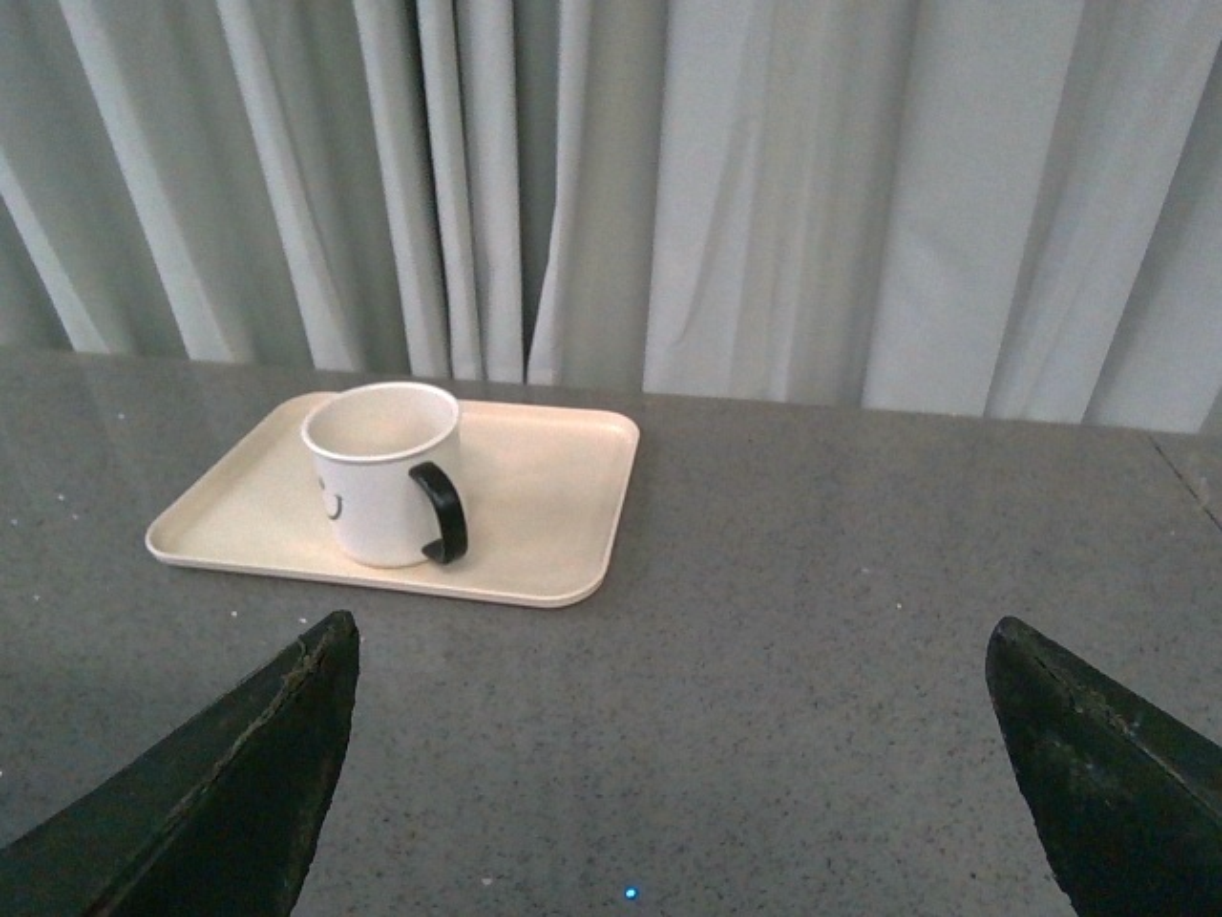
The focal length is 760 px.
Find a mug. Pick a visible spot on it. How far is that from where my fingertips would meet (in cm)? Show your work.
Where the fingertips would meet: pixel (671, 638), depth ≈ 10.0 cm
Mug: pixel (392, 459), depth ≈ 43.2 cm
Ahead = object depth − fingertip depth = 43.2 − 10.0 = 33.2 cm
Right of the fingertips ≈ -13.3 cm
Down from the fingertips ≈ -2.7 cm
Distance = √(ahead² + right² + down²) = √(33.2² + (-13.3)² + (-2.7)²) = 35.9 cm
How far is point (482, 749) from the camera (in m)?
0.368
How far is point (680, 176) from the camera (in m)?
0.550
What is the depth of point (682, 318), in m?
0.617
